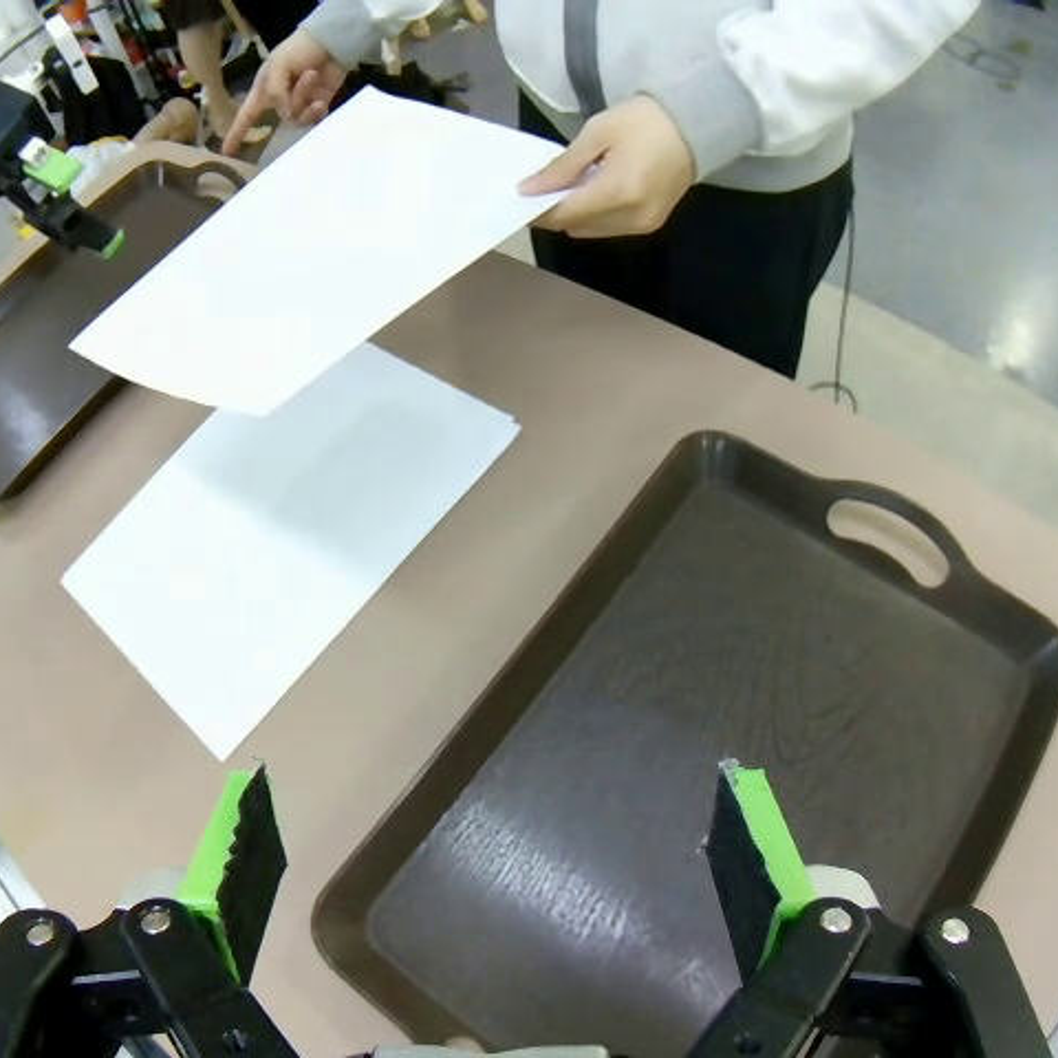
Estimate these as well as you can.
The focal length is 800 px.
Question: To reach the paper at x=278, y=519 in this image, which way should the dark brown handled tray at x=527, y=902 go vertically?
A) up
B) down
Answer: A

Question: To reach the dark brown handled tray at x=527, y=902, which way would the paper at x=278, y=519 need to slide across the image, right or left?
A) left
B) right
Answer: B

